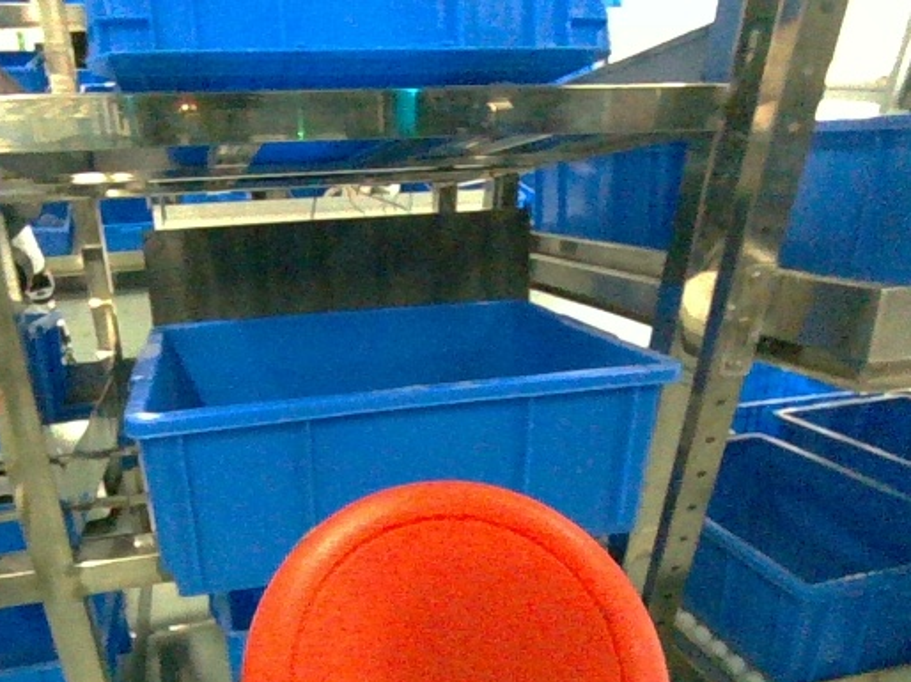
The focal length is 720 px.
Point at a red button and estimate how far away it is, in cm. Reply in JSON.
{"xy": [456, 670], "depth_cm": 6.5}
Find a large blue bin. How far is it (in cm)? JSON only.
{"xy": [399, 417], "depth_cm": 56.8}
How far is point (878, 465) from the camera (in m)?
1.216
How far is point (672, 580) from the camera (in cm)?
93.7
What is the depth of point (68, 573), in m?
0.674
